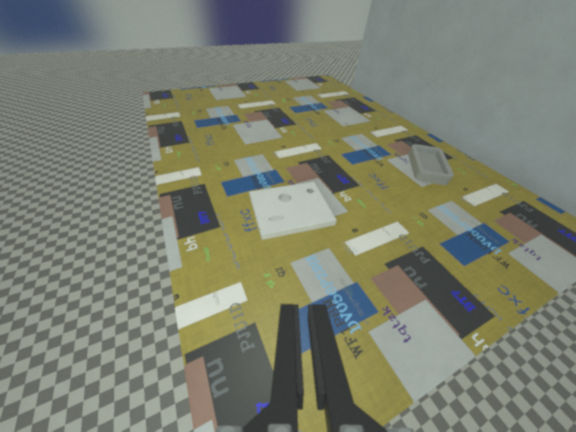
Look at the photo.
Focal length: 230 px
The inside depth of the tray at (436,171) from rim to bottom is 10 mm.
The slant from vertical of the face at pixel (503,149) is 0°.
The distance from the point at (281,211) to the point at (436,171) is 289 mm.
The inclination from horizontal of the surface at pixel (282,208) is 0°.
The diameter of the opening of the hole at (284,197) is 19 mm.
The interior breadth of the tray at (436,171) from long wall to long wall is 40 mm.
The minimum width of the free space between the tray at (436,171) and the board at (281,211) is 178 mm.
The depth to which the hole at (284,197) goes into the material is 8 mm.
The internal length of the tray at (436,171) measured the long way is 79 mm.
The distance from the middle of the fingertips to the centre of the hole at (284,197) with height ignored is 199 mm.
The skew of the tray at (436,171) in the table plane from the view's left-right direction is 78°.
